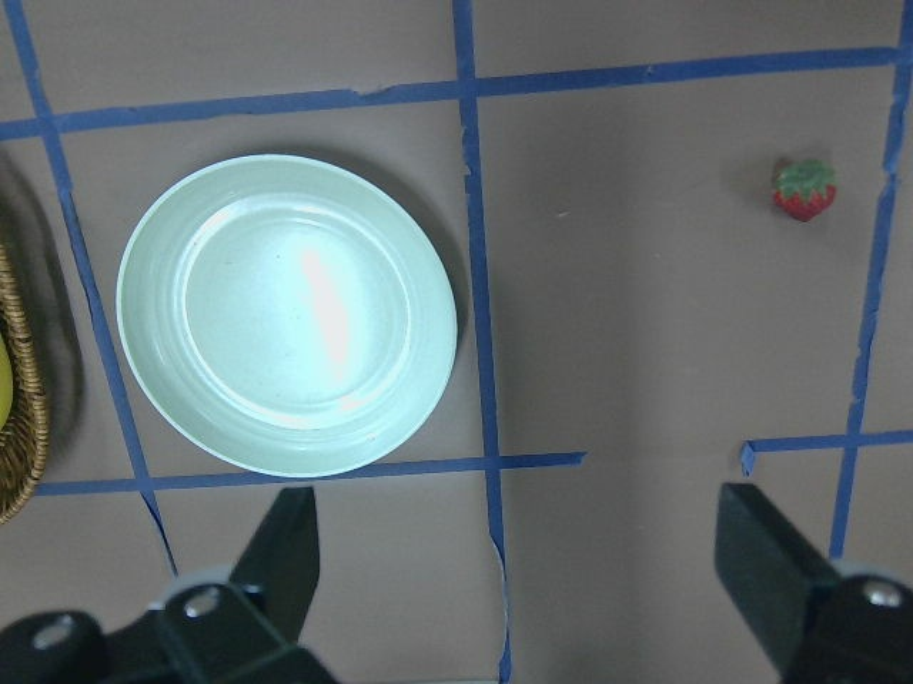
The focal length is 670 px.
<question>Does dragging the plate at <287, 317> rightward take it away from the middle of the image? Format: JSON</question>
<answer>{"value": "no"}</answer>
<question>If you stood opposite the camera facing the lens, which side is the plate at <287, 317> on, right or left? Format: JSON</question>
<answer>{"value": "right"}</answer>
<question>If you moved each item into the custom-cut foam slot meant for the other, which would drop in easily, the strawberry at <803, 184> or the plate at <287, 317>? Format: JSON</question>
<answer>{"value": "the strawberry"}</answer>
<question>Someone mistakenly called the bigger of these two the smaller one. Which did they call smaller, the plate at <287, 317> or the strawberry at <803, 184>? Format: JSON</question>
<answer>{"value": "the plate"}</answer>
